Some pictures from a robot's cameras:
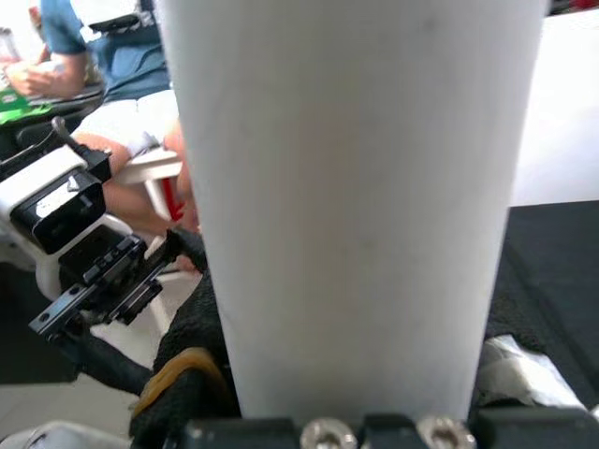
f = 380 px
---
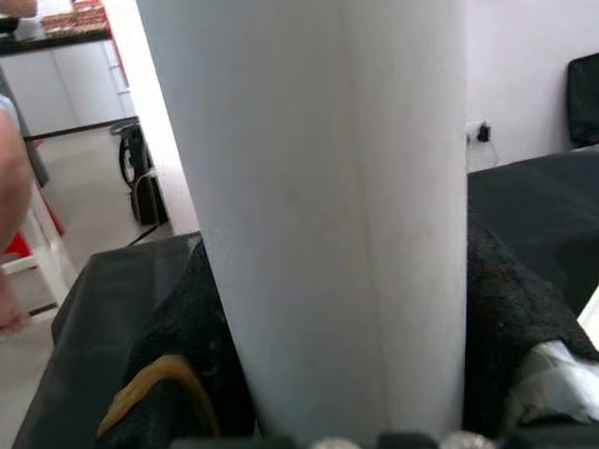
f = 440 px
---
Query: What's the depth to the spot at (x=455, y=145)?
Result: 62 mm.
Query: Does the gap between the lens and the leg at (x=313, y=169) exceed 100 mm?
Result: No.
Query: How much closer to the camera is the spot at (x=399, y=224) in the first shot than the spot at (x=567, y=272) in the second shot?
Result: 303 mm.
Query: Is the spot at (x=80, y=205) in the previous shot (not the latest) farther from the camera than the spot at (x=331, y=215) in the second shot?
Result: Yes.
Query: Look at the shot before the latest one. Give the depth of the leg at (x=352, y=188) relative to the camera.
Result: 48 mm.
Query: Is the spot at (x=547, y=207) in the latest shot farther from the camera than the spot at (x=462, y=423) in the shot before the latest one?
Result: Yes.
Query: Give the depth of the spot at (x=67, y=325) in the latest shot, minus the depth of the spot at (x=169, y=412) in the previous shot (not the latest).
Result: 285 mm.
